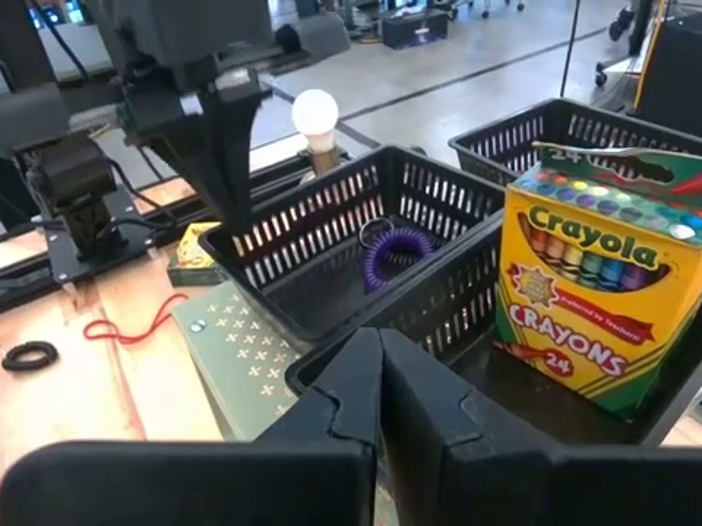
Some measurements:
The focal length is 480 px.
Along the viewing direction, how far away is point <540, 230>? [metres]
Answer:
0.193 metres
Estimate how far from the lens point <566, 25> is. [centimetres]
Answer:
413.5 centimetres
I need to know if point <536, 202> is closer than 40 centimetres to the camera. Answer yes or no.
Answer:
yes
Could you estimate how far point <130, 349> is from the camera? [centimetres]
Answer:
48.5 centimetres
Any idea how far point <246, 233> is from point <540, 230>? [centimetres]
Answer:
16.2 centimetres
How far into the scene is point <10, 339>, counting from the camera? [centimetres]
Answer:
51.2 centimetres
